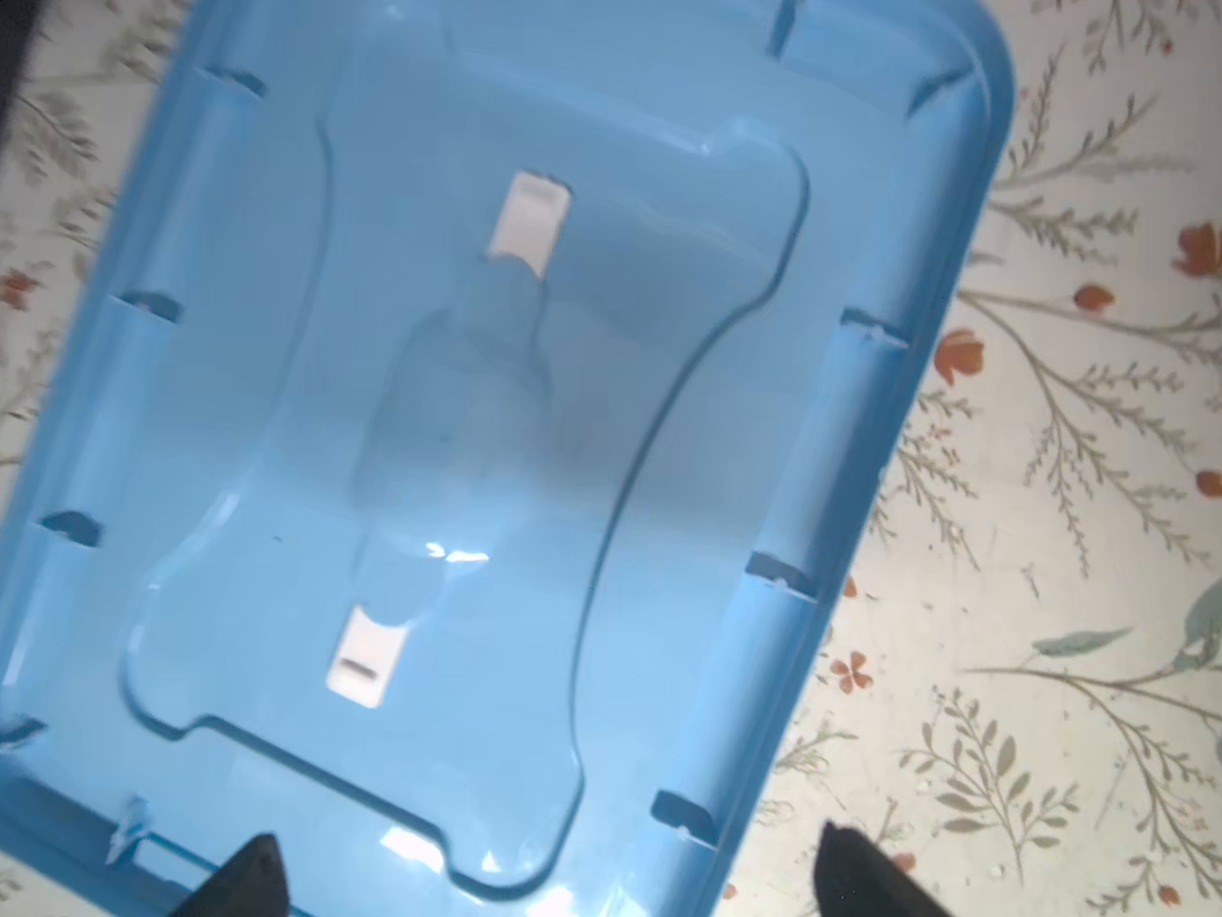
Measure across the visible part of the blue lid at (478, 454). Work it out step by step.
Physical size ≈ 25.4 cm
Opposite edges: (83, 306), (840, 589)
Size in pixels = √((840 - 83)² + (589 - 306)²) = 808 px
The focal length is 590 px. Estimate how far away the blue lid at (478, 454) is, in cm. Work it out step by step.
Depth = focal length · physical size / size in pixels = 590 · 25.4 / 808 = 18.5 cm
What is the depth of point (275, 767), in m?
0.193
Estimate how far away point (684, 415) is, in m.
0.184
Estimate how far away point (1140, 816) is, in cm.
17.5
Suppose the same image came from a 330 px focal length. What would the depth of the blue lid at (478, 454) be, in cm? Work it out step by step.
Depth = focal length · physical size / size in pixels = 330 · 25.4 / 808 = 10.4 cm
